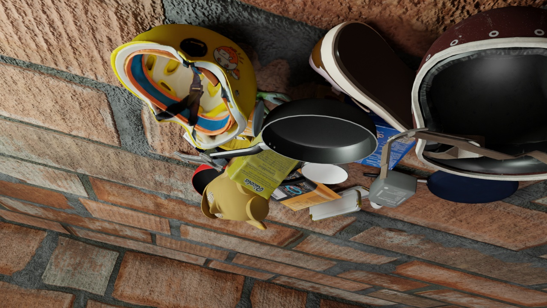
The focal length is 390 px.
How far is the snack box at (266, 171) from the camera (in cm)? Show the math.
Edges: (233, 158), (280, 183)
Actual span ≈ 12.0 cm
Span in the image = √((280 - 233)² + (183 - 158)²) = 53 px
Distance from the camera = focal length × actual span / span in the image = 390 × 12.0 / 53 = 88.3 cm
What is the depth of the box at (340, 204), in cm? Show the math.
Edges: (309, 213), (369, 193)
Actual span ≈ 18.6 cm
Span in the image = √((369 - 309)² + (213 - 193)²) = 63 px
Distance from the camera = focal length × actual span / span in the image = 390 × 18.6 / 63 = 115.1 cm
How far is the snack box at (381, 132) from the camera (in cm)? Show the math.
Edges: (316, 94), (406, 153)
Actual span ≈ 21.7 cm
Span in the image = √((406 - 316)² + (153 - 94)²) = 108 px
Distance from the camera = focal length × actual span / span in the image = 390 × 21.7 / 108 = 78.4 cm
